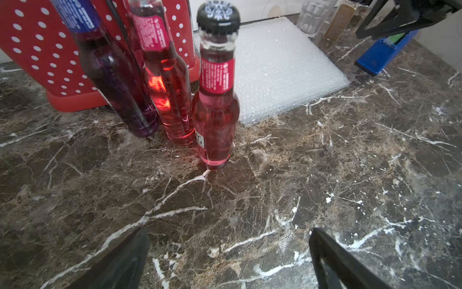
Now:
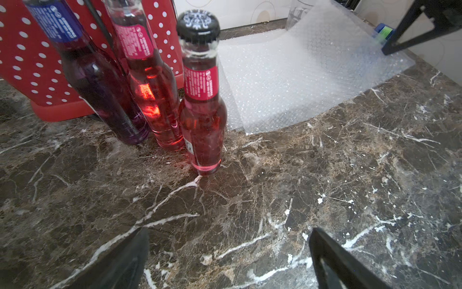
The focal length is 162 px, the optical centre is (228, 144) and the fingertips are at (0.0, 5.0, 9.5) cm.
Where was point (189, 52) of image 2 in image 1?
[208, 44]
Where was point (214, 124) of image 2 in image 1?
[227, 119]
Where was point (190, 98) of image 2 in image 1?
[206, 91]
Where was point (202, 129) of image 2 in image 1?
[214, 123]
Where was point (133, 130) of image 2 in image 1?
[144, 122]
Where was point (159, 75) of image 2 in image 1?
[174, 68]
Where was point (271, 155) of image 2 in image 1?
[279, 152]
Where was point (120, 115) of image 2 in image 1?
[132, 107]
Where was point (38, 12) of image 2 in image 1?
[59, 1]
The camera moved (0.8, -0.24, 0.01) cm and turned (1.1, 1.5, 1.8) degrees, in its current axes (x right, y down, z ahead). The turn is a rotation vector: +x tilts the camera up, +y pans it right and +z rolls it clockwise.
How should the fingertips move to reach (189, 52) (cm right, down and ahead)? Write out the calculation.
Match in image 1: (208, 44)
Lens distortion: small
Corrected for the turn = (208, 44) rotated by (-1.1, -1.5, -1.8) degrees = (201, 49)
Parallax in x = 201 - 189 = 12 px
Pixels from centre = 201 - 228 = -27 px
Depth = (focal length · move right - pixels from centre · move ahead) / parallax = (162 · 0.8 - (-27) · 0.01) / 12 = (129.6 - (-0.27)) / 12 = 129.87 / 12 = 10.8 cm
Right of the camera ≈ -2.6 cm
Down from the camera ≈ -5.7 cm
Offset = (right, down, depth) - fingertips = (-2.6, -5.7, 10.8) - (0.0, 5.0, 9.5) = (-2.6, -10.7, 1.3) cm
Between the fingers? no
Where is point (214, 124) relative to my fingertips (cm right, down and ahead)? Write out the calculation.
Match in image 1: (227, 119)
Lens distortion: small
Corrected for the turn = (227, 119) rotated by (-1.1, -1.5, -1.8) degrees = (222, 122)
Parallax in x = 222 - 214 = 8 px, too small to triangulate
Depth ≈ 16.6 cm
Right of the camera ≈ -1.4 cm
Down from the camera ≈ -1.9 cm
Offset = (right, down, depth) - fingertips = (-1.4, -1.9, 16.6) - (0.0, 5.0, 9.5) = (-1.4, -6.9, 7.1) cm
Between the fingers? no
